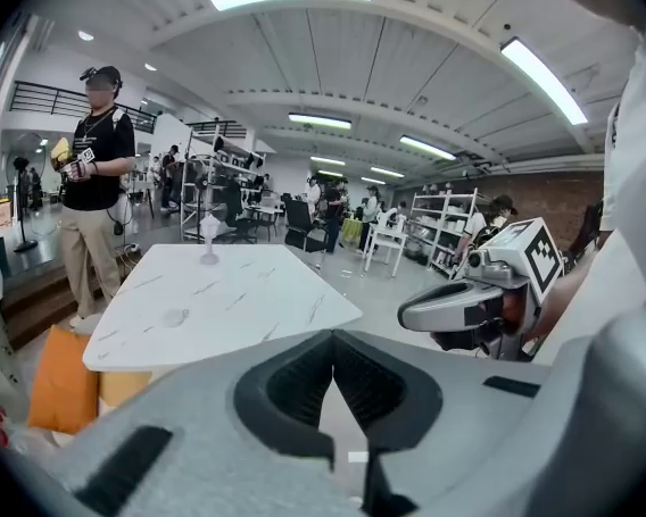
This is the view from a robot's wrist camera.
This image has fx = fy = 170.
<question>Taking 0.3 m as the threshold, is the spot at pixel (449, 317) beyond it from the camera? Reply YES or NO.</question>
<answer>NO</answer>
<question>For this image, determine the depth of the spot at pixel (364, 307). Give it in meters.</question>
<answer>1.950</answer>
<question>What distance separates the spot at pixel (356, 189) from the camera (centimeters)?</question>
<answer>512.7</answer>
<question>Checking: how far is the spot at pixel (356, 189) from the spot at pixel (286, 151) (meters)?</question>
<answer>2.573</answer>
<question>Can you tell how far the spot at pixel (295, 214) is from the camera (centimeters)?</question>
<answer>233.7</answer>
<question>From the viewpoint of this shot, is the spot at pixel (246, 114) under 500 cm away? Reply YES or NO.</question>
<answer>YES</answer>
